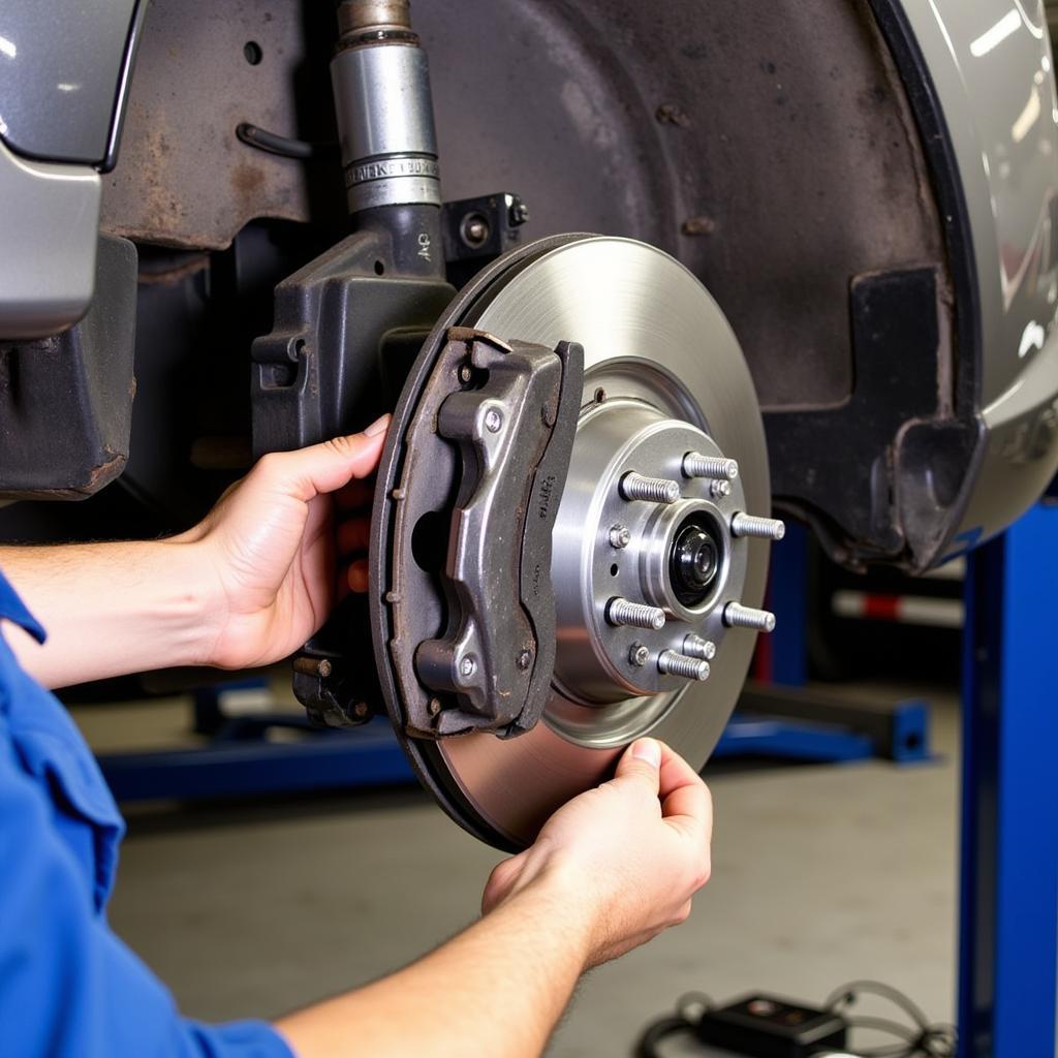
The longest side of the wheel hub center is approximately 14.8 centimetres.
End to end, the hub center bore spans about 4.5 centimetres.
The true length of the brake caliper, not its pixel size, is 18.1 centimetres.
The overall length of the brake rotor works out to 30.9 centimetres.
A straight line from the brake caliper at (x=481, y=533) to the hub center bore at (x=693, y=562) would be 15.9 centimetres long.
